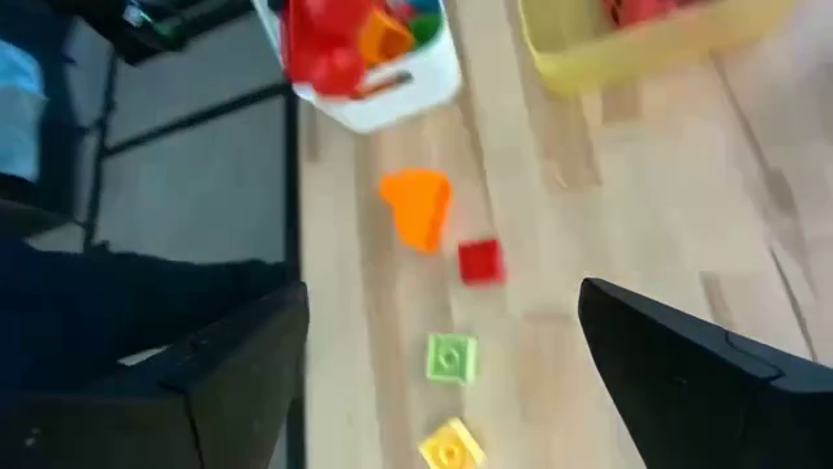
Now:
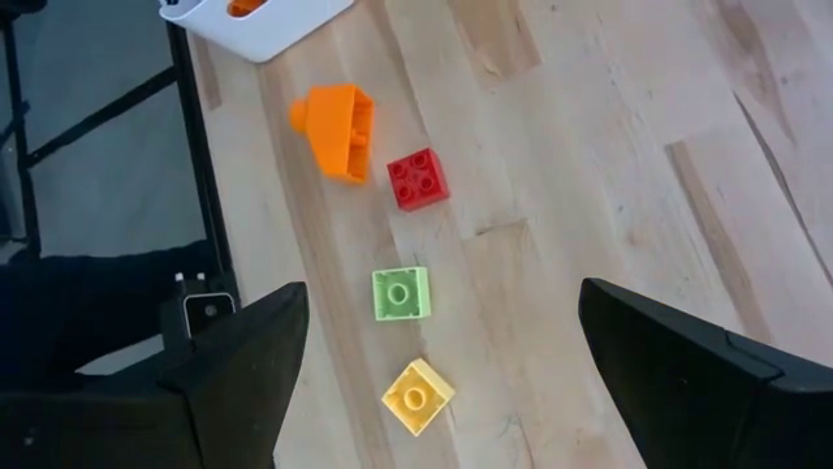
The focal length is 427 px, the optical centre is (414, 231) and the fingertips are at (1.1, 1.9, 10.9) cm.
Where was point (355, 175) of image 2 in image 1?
[429, 246]
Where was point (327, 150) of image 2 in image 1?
[408, 220]
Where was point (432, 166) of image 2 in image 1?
[496, 253]
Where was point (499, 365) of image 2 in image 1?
[527, 440]
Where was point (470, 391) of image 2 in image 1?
[499, 458]
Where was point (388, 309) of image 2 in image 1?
[438, 369]
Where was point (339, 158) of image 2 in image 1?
[417, 229]
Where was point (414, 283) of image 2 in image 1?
[464, 350]
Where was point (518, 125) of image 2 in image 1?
[575, 233]
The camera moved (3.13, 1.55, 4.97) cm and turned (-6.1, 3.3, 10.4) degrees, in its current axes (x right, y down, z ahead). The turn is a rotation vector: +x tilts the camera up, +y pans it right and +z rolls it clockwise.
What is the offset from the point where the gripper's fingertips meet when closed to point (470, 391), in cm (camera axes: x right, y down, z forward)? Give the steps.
In image 1: (499, 458)
Lens distortion: small
Without the rotation = (499, 458) rotated by (6.1, -3.3, -10.4) degrees = (504, 385)
Shift in x = 504 - 470 = 34 px
Pixels from centre = 504 - 414 = 90 px
Depth = (focal length × move right - pixels from centre × move ahead) / shift = (427 × 3.13 - 90 × 4.97) / 34 = (1336.51 - 447.3) / 34 = 889.21 / 34 = 26.2 cm
Right of the camera = (x - centre x) × depth / focal length = (470 - 414) × 26.2 / 427 = 3.4 cm
Down from the camera = (y - centre y) × depth / focal length = (391 - 231) × 26.2 / 427 = 9.8 cm
From the fingertips = (right, down, depth) - fingertips = (3.4, 9.8, 26.2) - (1.1, 1.9, 10.9) = (2.3, 7.9, 15.3) cm
Between the fingers? no
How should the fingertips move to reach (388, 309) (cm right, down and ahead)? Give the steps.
In image 1: (438, 369)
Lens distortion: small
Without the rotation = (438, 369) rotated by (6.1, -3.3, -10.4) degrees = (433, 316)
Shift in x = 433 - 388 = 45 px
Pixels from centre = 433 - 414 = 19 px
Depth = (focal length × move right - pixels from centre × move ahead) / shift = (427 × 3.13 - 19 × 4.97) / 45 = (1336.51 - 94.43) / 45 = 1242.08 / 45 = 27.6 cm
Right of the camera = (x - centre x) × depth / focal length = (388 - 414) × 27.6 / 427 = -1.7 cm
Down from the camera = (y - centre y) × depth / focal length = (309 - 231) × 27.6 / 427 = 5.0 cm
From the fingertips = (right, down, depth) - fingertips = (-1.7, 5.0, 27.6) - (1.1, 1.9, 10.9) = (-2.8, 3.1, 16.7) cm
Between the fingers? no
